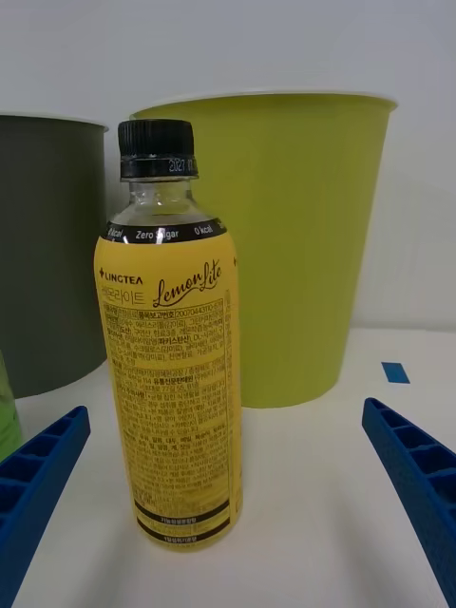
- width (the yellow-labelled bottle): 0.06 meters
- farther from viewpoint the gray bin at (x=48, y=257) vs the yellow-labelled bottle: The gray bin
